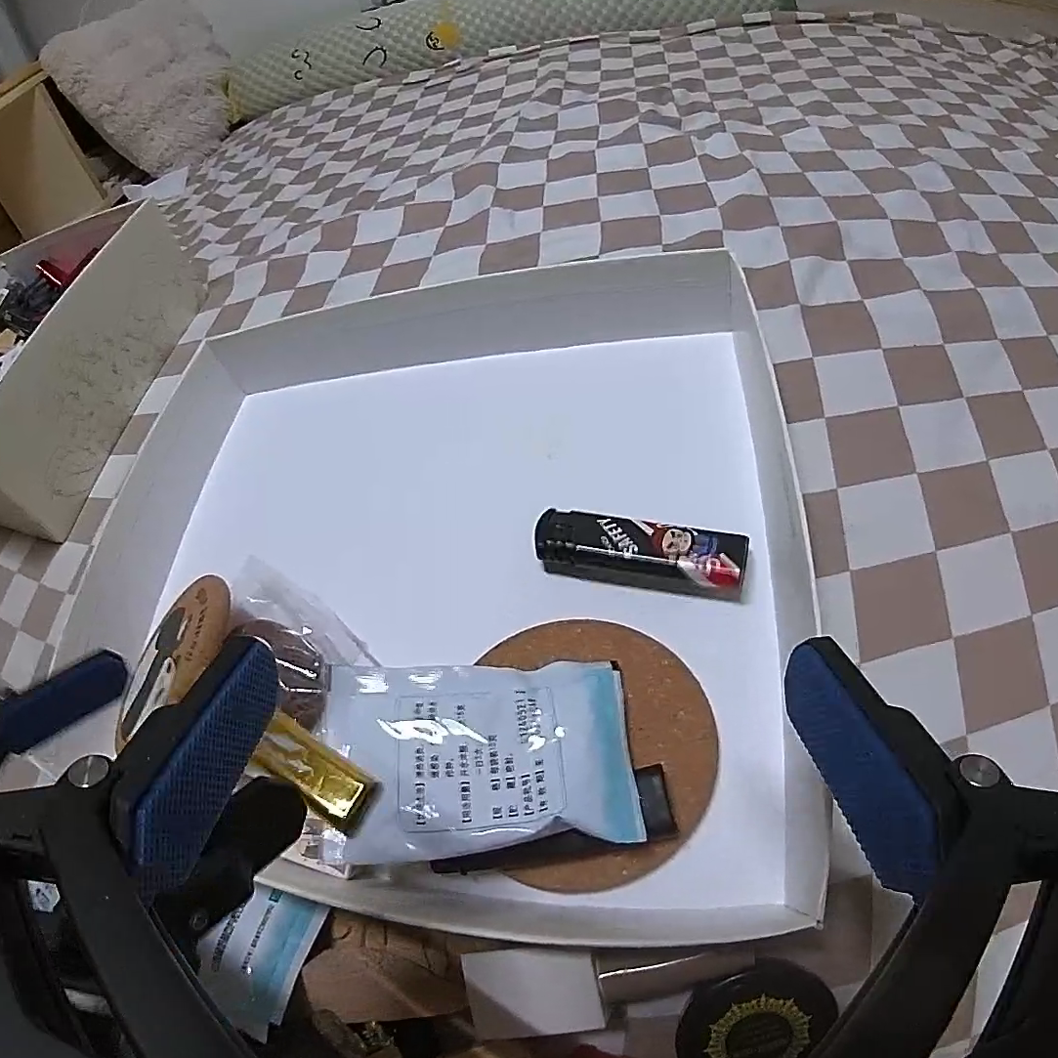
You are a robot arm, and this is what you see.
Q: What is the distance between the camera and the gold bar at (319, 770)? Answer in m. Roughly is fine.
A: 0.16 metres.
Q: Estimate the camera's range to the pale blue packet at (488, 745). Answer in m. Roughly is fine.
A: Depth: 0.17 metres.
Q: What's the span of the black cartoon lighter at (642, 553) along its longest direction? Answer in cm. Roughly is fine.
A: Estimated 8 centimetres.
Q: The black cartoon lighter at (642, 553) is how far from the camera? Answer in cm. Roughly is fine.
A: The black cartoon lighter at (642, 553) sits about 22 centimetres away.
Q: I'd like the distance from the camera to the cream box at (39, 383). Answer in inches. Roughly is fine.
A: I'd say 12 inches.
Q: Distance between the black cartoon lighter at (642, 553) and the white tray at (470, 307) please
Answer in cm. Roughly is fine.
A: Approximately 16 centimetres.
